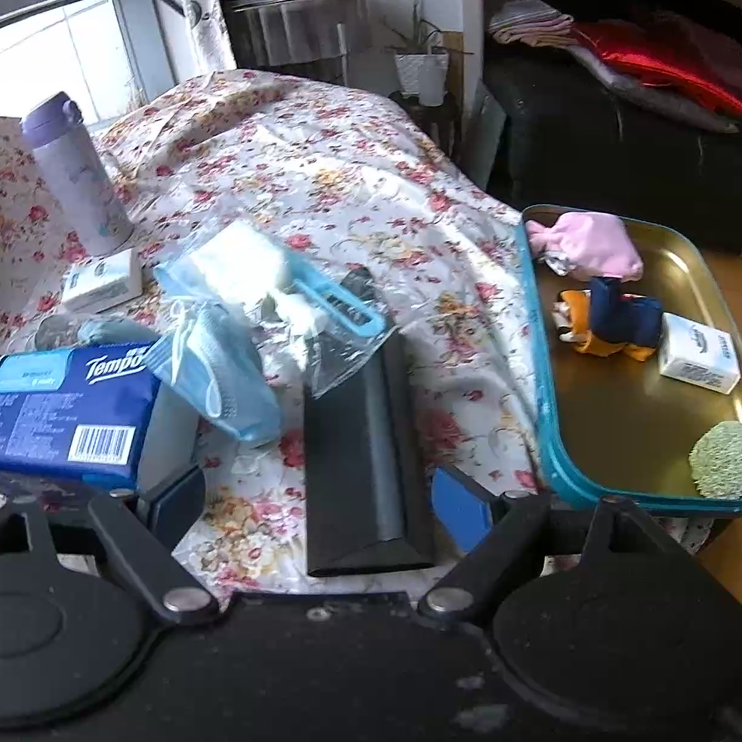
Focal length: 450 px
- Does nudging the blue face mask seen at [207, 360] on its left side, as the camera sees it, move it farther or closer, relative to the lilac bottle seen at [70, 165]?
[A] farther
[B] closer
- A
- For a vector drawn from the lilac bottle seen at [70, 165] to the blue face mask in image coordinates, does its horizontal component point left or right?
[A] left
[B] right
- B
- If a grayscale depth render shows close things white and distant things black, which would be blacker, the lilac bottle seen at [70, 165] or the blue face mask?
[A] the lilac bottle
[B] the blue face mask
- A
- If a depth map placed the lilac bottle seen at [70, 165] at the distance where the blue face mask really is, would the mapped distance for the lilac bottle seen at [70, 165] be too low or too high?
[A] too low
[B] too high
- A
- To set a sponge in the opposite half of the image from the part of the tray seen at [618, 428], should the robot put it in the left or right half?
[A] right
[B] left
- B
